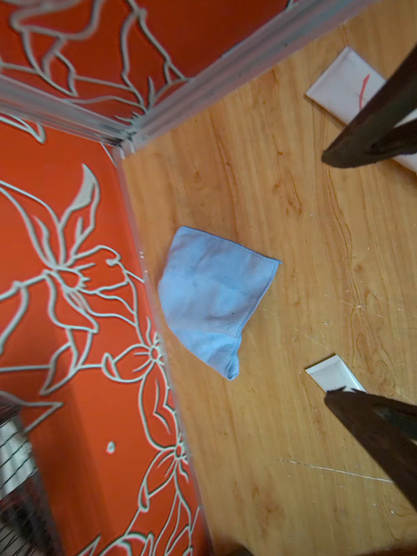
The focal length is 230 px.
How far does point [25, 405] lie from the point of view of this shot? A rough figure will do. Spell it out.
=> Thirty-three centimetres.
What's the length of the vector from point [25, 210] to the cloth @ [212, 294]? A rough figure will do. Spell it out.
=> Thirty centimetres.
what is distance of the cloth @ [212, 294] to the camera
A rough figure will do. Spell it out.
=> Thirty-seven centimetres.
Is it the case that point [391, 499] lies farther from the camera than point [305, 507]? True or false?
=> False.
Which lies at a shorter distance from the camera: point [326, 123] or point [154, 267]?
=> Point [326, 123].
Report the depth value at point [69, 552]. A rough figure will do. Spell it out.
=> Thirty-five centimetres.
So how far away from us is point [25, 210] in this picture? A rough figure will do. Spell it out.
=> Thirty-six centimetres.
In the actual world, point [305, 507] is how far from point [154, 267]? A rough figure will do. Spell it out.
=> Forty-seven centimetres.
